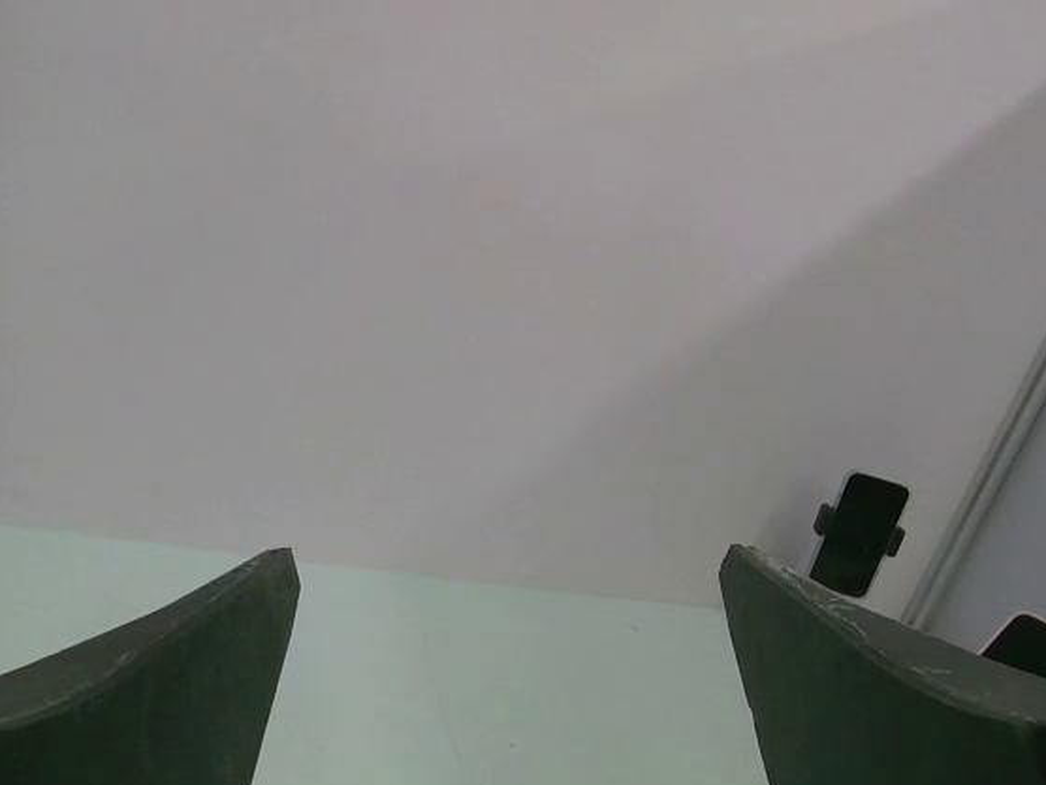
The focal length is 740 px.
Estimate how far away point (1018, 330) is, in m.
0.89
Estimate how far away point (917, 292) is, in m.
0.83
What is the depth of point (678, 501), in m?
0.86
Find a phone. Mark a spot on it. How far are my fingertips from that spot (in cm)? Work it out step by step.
Where the fingertips would meet: pixel (507, 545), depth ≈ 14.9 cm
Phone: pixel (858, 531), depth ≈ 83.3 cm
Forward = object depth − fingertip depth = 83.3 − 14.9 = 68.4 cm
Right of the fingertips ≈ 39.2 cm
Down from the fingertips ≈ 6.6 cm
Total distance = √(forward² + right² + down²) = √(68.4² + 39.2² + 6.6²) = 79.1 cm
